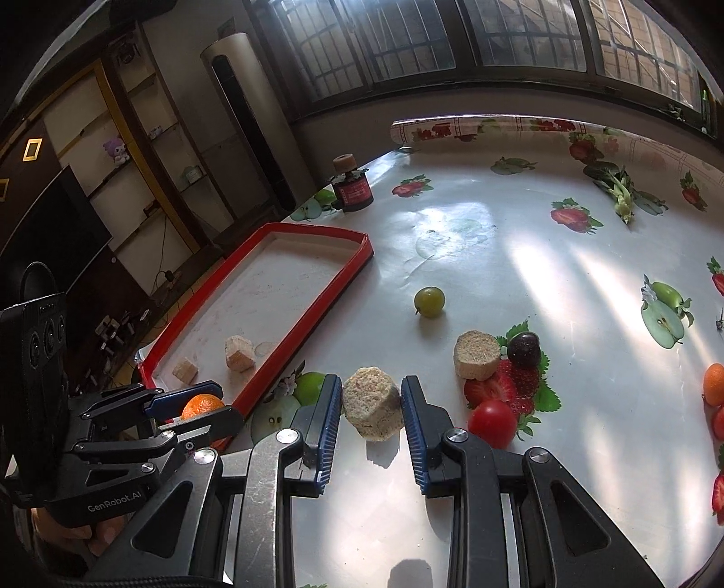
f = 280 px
(1) For my lab report, what is the width of the green fruit near (x=431, y=299)?
Solution: about 0.026 meters
(2) Please identify which of the green fruit near (x=431, y=299) and the red tomato near (x=491, y=421) is nearest the camera.
Solution: the red tomato
(3) Distance between the red tomato near (x=491, y=421) and the green fruit near (x=431, y=299) please
Solution: about 0.119 meters
